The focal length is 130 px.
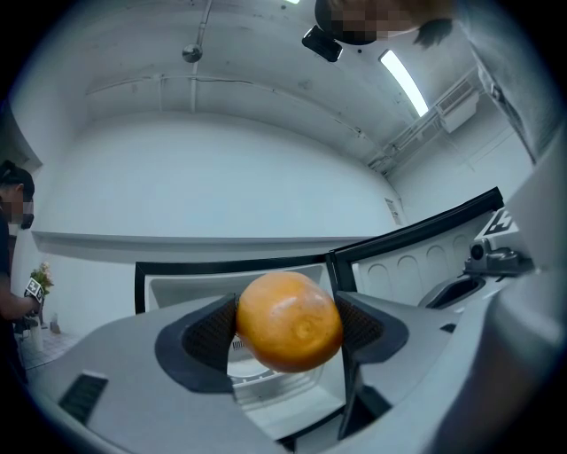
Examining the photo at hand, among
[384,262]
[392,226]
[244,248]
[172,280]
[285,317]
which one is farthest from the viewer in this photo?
[392,226]

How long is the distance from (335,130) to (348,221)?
1.48m

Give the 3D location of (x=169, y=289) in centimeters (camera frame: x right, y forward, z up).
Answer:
(-21.3, 19.0, -11.8)

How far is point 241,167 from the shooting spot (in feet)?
3.52

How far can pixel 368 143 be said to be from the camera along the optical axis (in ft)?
6.23

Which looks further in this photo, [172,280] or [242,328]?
[172,280]

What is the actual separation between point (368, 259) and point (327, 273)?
10.2 cm

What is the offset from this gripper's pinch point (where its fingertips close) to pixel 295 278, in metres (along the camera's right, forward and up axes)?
(0.001, -0.007, 0.011)

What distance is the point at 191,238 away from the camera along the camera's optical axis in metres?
0.73

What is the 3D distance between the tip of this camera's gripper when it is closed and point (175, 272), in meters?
0.20

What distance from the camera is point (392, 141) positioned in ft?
6.04

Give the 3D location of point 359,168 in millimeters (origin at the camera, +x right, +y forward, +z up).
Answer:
(1328, 2072, 1016)

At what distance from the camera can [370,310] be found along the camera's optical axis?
0.221ft

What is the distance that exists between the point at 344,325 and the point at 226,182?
3.567 feet

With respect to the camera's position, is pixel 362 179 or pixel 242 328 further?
pixel 362 179

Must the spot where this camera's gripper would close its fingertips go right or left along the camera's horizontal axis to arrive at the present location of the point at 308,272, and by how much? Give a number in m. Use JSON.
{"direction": "right", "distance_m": 0.051}

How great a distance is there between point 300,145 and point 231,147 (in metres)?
0.92

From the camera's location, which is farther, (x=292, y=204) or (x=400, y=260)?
(x=292, y=204)

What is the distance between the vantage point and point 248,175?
3.509 feet

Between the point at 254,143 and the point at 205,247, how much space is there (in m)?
1.15

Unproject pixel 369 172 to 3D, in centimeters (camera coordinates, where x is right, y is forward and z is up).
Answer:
(167.6, 224.5, 105.4)

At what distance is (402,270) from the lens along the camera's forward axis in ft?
0.64

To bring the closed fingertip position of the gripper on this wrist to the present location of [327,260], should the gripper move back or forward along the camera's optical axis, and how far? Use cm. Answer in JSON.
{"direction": "forward", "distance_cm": 19.4}

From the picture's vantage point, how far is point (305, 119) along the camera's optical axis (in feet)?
5.12

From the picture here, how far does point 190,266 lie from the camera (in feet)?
0.65

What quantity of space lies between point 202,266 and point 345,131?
2.46m

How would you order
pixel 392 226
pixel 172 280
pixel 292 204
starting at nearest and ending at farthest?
pixel 172 280
pixel 292 204
pixel 392 226
